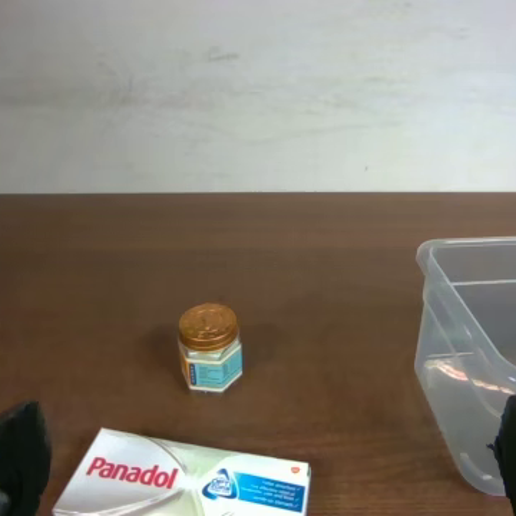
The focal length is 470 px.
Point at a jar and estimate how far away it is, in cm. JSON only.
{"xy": [208, 324], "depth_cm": 30.8}
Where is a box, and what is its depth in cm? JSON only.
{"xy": [144, 475], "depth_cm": 23.8}
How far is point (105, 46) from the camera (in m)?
0.536
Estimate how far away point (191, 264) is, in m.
0.469
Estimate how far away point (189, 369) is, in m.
0.314
